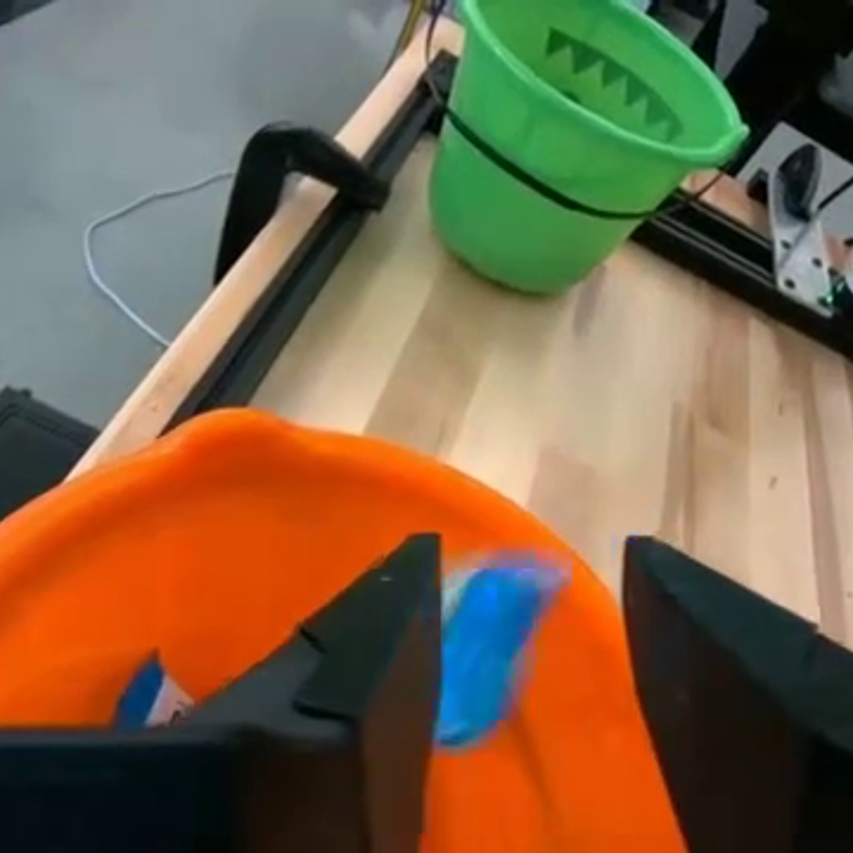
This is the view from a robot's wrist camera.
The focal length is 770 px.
To face the green basket @ <567, 107> head-on, the hand should translate 3 centimetres right and 8 centimetres up.
Projected onto the approach axis, the distance from the fingertips to the green basket @ <567, 107> comes to 28 centimetres.
